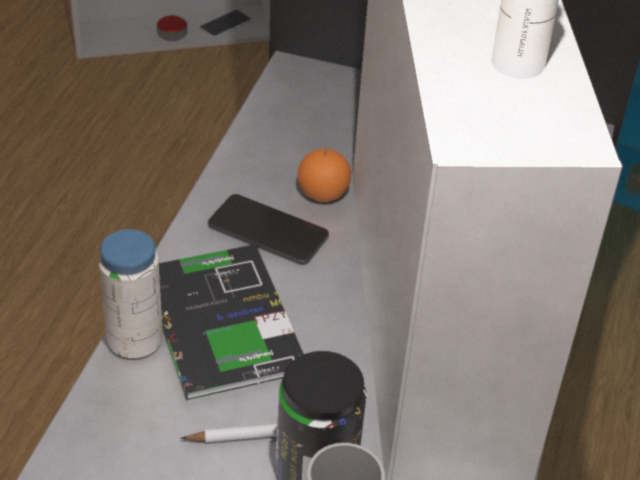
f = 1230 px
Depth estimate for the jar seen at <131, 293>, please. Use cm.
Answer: roughly 135 cm
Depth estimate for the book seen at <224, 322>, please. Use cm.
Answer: roughly 147 cm
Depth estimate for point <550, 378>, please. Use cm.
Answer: roughly 120 cm
